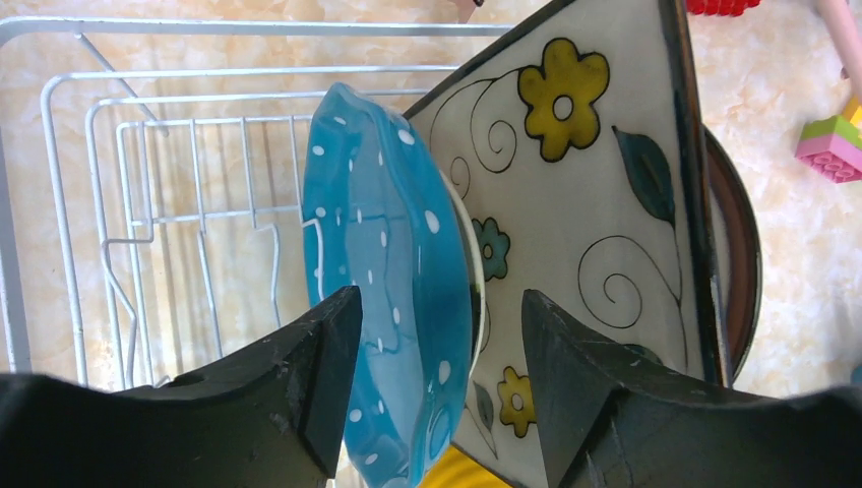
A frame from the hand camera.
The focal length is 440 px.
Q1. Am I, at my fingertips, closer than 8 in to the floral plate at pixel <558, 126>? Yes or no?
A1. Yes

